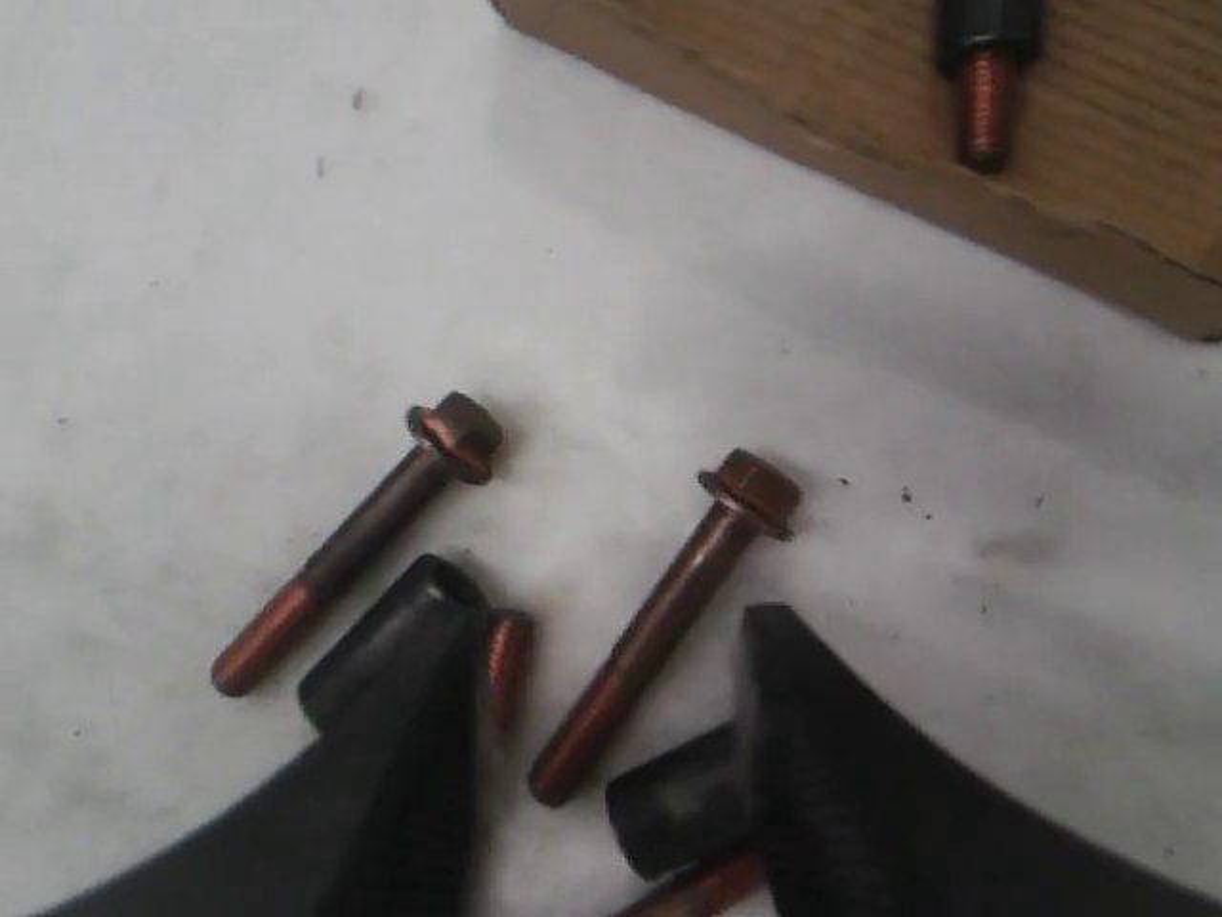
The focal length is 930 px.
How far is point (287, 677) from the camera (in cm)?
18.9
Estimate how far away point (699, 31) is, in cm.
18.6
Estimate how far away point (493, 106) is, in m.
0.192
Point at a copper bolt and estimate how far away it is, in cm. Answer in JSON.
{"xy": [661, 623], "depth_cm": 17.0}
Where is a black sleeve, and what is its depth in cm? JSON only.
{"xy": [684, 810], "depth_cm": 16.0}
